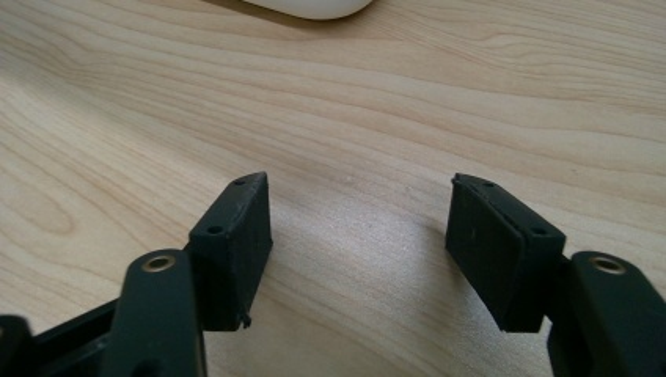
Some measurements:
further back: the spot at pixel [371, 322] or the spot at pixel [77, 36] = the spot at pixel [77, 36]
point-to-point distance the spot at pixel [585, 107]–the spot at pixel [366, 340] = 12.3 cm
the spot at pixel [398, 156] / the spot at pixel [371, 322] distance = 5.7 cm
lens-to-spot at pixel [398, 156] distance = 12.2 cm
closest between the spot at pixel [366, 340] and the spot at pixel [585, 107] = the spot at pixel [366, 340]
